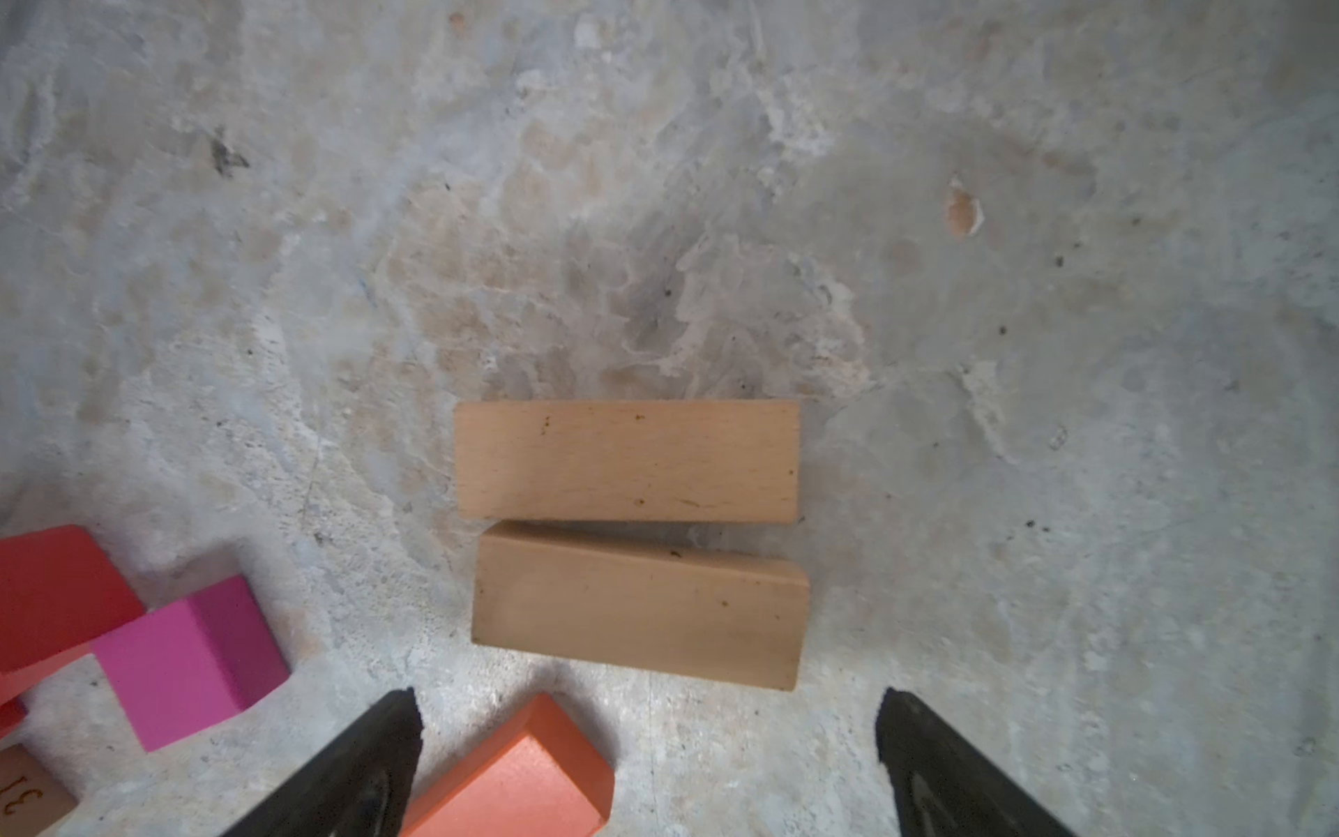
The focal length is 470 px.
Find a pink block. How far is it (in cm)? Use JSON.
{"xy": [192, 660], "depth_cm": 11.2}
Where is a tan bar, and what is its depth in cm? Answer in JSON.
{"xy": [583, 597], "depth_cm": 10.6}
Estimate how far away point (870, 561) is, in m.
0.116
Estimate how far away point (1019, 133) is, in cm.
10.4
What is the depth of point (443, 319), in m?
0.116
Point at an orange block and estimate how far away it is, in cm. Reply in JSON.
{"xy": [532, 786], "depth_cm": 11.2}
